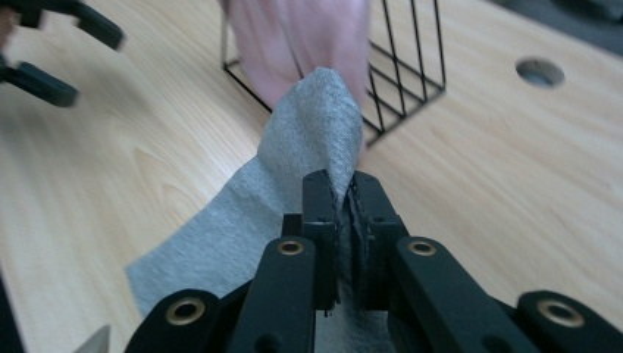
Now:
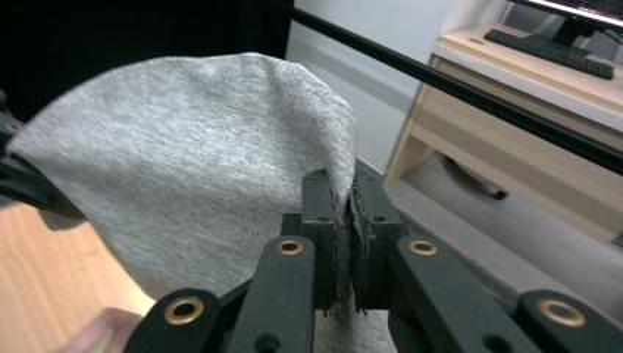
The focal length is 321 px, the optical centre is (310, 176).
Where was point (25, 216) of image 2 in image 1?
out of view
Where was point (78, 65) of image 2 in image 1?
out of view
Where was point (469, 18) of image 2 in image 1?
out of view
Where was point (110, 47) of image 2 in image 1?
out of view
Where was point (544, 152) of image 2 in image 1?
out of view
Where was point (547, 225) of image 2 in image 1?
out of view
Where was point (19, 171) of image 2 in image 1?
moved
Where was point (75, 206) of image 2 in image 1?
moved
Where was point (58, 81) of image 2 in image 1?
out of view
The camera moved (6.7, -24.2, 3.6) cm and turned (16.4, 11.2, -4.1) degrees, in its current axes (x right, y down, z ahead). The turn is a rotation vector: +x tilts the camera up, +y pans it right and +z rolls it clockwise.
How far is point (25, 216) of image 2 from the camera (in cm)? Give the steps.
Same point in image 1: out of view, so can't triangulate
Estimated depth ≈ 46.3 cm
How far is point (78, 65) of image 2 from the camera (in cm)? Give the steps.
Same point in image 1: out of view, so can't triangulate
Estimated depth ≈ 110.1 cm
